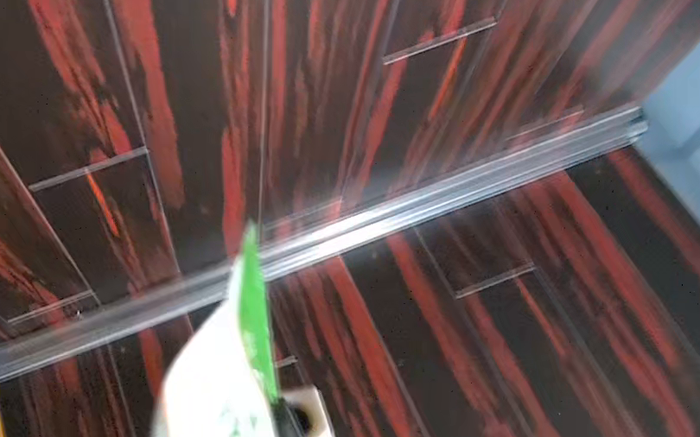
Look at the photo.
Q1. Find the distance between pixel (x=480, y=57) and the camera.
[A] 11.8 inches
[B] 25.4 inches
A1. [B] 25.4 inches

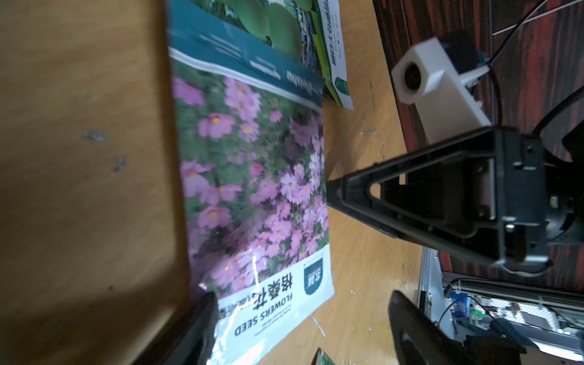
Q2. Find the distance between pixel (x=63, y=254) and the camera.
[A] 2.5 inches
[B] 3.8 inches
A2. [A] 2.5 inches

